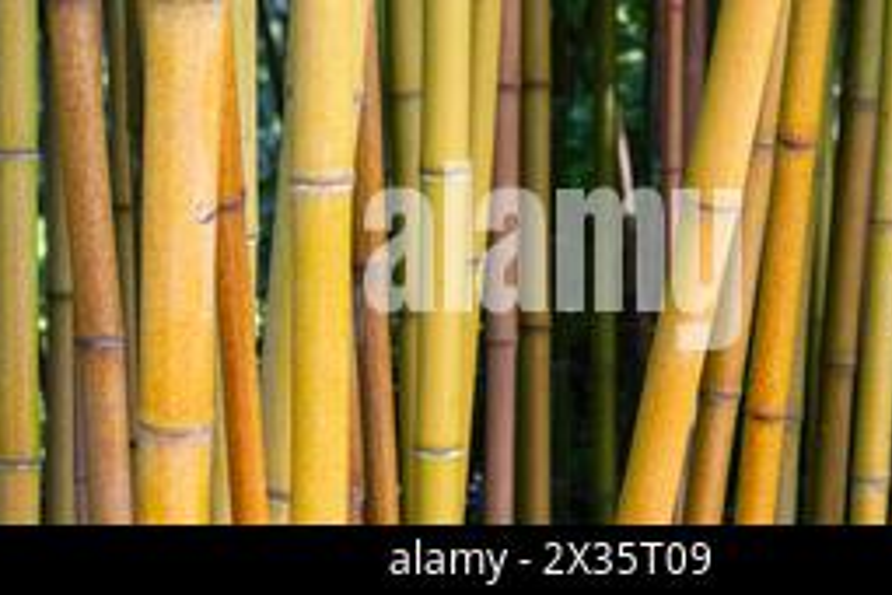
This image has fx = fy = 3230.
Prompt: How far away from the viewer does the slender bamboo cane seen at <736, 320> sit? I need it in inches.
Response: 137.1 inches

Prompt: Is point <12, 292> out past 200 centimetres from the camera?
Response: yes

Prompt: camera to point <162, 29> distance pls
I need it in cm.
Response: 284.0 centimetres

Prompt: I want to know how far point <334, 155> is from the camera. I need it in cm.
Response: 296.5 centimetres

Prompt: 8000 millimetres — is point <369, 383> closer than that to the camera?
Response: yes

